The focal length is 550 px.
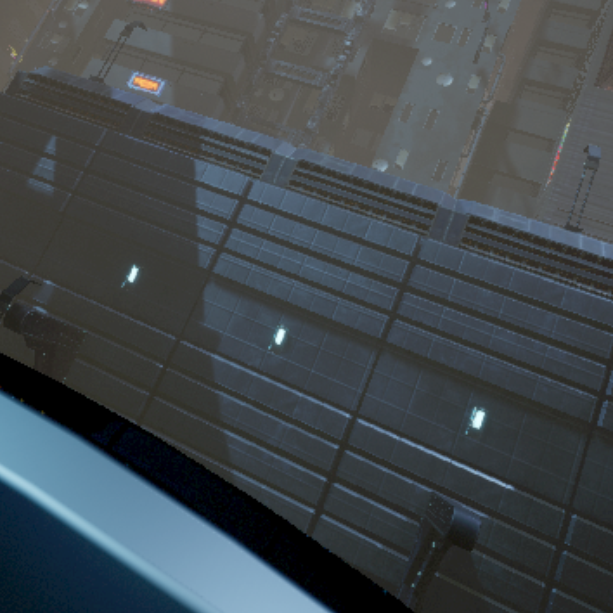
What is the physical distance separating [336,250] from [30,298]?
10.6 metres

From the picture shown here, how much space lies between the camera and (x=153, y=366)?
17512 millimetres

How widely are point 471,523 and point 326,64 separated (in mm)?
28969

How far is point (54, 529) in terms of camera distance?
0.76 metres

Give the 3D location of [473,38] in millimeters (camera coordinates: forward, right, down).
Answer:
(33372, 10063, -16402)

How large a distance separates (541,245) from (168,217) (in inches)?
479

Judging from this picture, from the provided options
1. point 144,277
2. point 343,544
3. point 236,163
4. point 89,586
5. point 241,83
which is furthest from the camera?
point 241,83

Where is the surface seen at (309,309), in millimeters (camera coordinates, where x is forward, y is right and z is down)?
(17569, 4, 7)

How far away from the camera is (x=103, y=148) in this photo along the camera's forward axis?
1938 cm

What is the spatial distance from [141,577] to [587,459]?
17.9m

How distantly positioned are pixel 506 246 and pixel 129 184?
1288 centimetres

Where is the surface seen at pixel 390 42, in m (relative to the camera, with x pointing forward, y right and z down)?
(33.75, 5.15, -16.59)

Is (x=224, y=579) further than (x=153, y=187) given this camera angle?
No

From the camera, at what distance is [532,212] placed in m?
32.4

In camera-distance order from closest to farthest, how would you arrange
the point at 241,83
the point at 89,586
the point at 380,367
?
the point at 89,586 → the point at 380,367 → the point at 241,83

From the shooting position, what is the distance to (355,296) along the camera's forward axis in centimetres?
1756

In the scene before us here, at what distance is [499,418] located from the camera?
1677cm

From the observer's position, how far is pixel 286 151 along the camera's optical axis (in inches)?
781

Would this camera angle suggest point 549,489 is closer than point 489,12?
Yes

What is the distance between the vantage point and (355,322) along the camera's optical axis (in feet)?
57.1

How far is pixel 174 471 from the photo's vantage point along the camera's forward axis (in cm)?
100

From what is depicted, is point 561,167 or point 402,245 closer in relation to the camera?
point 402,245

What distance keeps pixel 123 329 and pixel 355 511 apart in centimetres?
894
